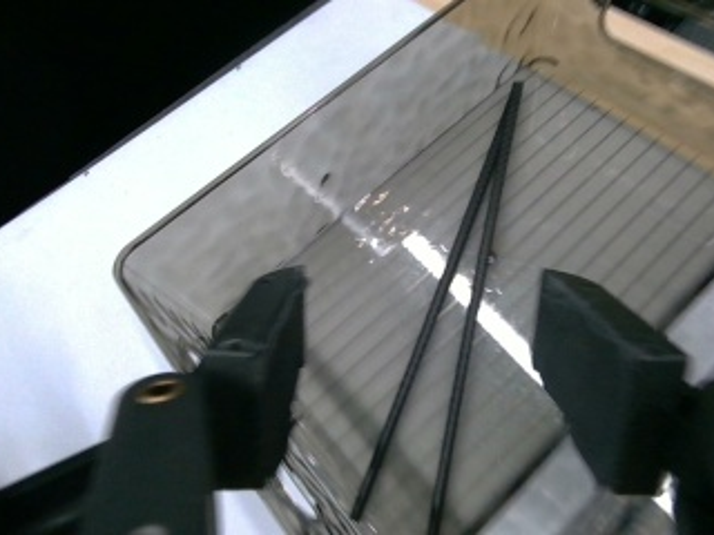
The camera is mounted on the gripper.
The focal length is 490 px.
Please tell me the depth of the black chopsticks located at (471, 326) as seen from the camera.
Around 224 millimeters.

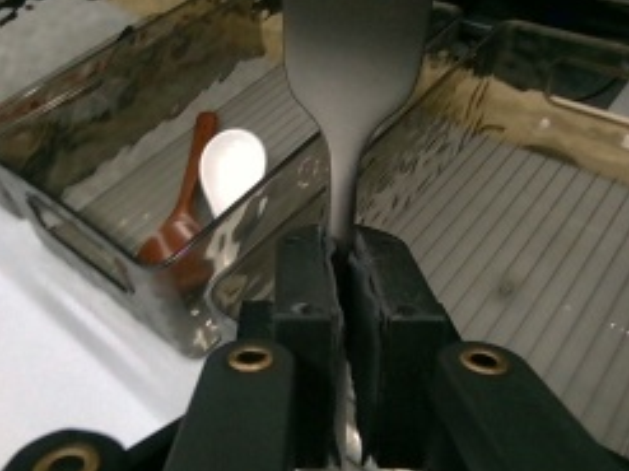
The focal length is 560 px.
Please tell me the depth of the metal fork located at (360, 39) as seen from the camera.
Around 81 millimeters.

